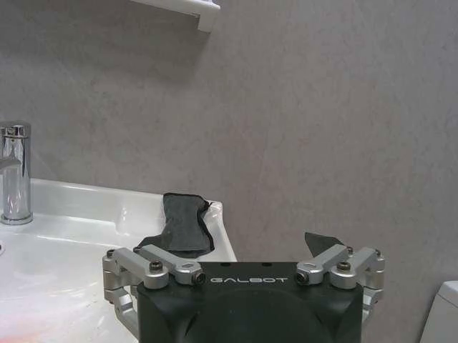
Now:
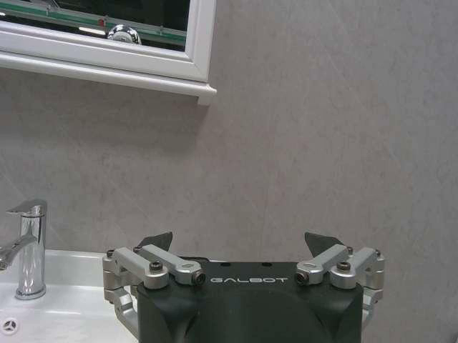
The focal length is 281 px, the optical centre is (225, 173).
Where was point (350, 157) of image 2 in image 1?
[357, 102]
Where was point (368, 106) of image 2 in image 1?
[382, 47]
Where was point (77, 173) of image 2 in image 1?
[64, 98]
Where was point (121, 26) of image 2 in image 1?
out of view
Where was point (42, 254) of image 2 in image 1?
[28, 181]
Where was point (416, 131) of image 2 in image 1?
[431, 79]
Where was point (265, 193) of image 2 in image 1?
[264, 133]
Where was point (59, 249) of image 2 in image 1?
[46, 178]
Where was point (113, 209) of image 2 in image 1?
[103, 140]
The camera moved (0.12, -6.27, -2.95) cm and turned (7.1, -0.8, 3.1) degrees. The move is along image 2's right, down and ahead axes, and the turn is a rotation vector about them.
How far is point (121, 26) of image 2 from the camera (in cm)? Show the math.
Match in image 1: out of view, so can't triangulate
Estimated depth ≈ 53.5 cm
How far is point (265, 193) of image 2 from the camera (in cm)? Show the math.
Match in image 1: (264, 133)
Lens distortion: small
Corrected for the turn = (264, 133) rotated by (-7.1, 0.8, -3.1) degrees = (266, 166)
Shift in y = 166 − 193 = -27 px
Pixels from centre = 166 − 173 = -7 px
Depth = (focal length × move down − pixels from centre × move ahead) / shift = (281 × (-6.27) − (-7) × (-2.95)) / (-27) = (-1761.87 − 20.65) / (-27) = -1782.52 / (-27) = 66.0 cm
